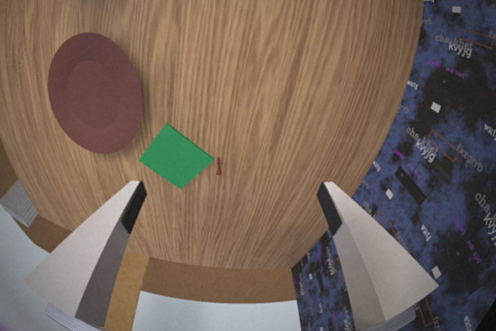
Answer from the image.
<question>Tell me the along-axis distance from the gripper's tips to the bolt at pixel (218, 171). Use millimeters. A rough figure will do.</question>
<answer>177 millimeters</answer>
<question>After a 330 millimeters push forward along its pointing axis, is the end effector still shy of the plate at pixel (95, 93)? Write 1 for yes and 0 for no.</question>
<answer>0</answer>
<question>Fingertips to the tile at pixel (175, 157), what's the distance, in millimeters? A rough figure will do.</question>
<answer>229 millimeters</answer>
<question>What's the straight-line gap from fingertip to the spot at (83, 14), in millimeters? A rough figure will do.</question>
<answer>316 millimeters</answer>
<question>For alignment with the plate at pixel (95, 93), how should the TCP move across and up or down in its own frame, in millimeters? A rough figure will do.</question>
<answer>left by 211 millimeters, then up by 4 millimeters</answer>
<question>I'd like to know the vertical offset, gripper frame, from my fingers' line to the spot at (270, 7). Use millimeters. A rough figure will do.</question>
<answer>up by 107 millimeters</answer>
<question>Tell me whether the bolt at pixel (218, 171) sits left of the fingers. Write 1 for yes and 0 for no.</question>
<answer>1</answer>
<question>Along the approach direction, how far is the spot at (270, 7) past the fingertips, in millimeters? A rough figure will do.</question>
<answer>188 millimeters</answer>
